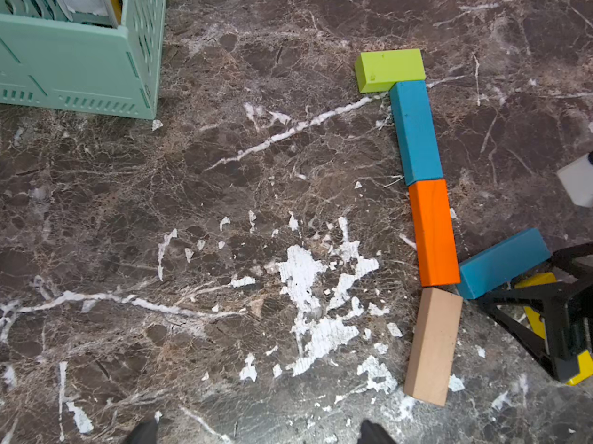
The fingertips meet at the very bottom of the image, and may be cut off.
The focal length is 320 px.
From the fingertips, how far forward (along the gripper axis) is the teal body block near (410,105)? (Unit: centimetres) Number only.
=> 25.9
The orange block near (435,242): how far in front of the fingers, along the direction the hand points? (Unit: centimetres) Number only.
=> 19.5
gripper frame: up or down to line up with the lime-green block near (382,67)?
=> up
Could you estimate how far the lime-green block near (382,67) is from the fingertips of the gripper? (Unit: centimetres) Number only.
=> 31.7
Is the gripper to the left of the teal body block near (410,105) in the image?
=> Yes
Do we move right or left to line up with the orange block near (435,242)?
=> right
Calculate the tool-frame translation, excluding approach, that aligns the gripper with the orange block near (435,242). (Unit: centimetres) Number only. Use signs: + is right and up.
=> (15.8, -2.3)
